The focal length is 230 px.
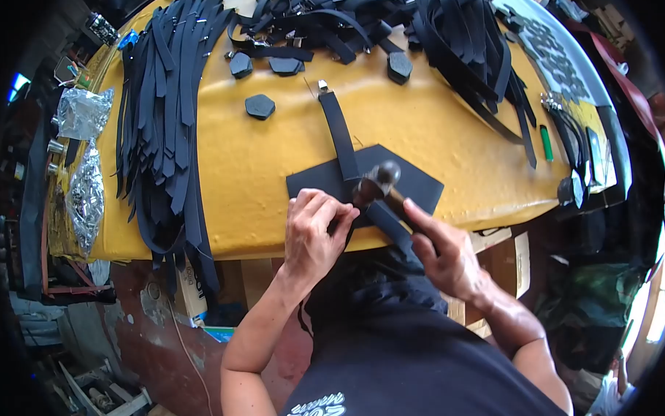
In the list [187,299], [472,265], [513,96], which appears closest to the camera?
[472,265]

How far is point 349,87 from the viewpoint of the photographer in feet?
1.075

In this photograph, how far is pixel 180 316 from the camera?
1.062 metres

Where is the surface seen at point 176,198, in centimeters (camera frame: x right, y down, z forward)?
(-23.7, -1.5, 28.1)

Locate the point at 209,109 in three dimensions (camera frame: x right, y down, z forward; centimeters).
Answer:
(-22.4, -17.7, 33.5)

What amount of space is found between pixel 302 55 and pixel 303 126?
0.144 meters

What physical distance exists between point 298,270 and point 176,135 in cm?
31.4

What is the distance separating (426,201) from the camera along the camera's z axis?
0.306 m

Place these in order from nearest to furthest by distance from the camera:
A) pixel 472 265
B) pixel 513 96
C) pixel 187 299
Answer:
pixel 472 265, pixel 513 96, pixel 187 299

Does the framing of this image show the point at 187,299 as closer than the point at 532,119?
No

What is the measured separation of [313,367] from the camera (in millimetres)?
301

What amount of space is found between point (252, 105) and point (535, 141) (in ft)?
1.735

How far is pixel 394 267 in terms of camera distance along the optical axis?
470mm

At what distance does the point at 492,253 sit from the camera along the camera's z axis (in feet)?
3.044

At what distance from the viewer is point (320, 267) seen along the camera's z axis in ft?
0.885

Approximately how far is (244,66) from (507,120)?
0.486 metres

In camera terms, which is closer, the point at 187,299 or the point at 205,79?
the point at 205,79

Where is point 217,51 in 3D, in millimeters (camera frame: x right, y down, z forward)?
(-244, -328, 343)

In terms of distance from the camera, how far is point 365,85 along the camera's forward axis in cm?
32.7

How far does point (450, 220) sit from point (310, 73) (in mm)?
327

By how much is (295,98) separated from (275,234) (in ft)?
0.706

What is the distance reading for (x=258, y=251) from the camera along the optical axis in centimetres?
32.4

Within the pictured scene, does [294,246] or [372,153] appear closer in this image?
[294,246]
